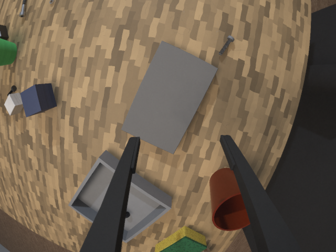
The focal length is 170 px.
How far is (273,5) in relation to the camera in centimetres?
21.1

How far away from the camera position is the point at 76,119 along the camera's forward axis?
0.910 ft

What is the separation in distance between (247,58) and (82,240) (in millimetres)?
595

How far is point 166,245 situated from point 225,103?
1.068ft

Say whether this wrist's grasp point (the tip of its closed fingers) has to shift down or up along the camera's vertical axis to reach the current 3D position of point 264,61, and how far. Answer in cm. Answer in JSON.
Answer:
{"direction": "up", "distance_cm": 11.9}

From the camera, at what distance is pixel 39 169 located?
1.022 feet

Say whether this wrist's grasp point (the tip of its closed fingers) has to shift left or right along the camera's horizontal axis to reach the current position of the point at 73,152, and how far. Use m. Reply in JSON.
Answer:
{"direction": "left", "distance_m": 0.195}

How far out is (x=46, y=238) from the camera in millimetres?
389

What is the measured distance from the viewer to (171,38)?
0.24m

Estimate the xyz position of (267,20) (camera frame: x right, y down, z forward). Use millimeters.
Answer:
(176, -185, 221)

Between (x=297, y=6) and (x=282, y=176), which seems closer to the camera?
(x=297, y=6)

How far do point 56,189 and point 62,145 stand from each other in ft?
0.43

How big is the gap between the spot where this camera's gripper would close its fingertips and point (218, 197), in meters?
0.14

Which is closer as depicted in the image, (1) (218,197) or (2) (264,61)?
(1) (218,197)

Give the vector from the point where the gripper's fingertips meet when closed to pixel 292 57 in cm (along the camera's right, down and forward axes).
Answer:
(22.0, -13.6, 10.5)

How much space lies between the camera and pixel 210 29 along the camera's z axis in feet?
0.76

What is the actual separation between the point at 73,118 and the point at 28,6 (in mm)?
295

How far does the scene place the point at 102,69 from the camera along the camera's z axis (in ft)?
0.83

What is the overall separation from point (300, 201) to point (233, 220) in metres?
0.40

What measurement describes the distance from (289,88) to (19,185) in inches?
27.30

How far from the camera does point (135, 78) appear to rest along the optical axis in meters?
0.26

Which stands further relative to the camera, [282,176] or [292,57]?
[282,176]

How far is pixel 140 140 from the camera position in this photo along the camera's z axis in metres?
0.28

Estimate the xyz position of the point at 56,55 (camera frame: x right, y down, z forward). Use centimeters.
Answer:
(-20.7, -13.1, 24.8)

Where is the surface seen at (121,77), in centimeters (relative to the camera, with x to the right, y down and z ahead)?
(-7.5, -7.7, 25.7)
